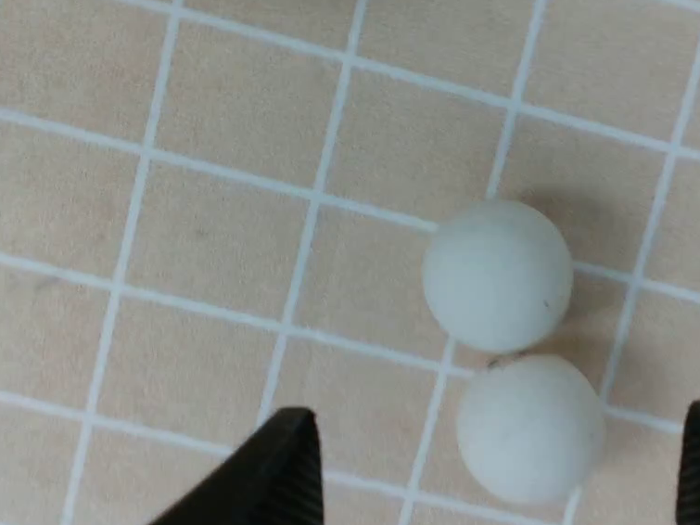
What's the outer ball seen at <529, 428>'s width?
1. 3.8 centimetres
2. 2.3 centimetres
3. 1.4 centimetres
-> 1
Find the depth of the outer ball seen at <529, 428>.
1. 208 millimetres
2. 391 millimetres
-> 1
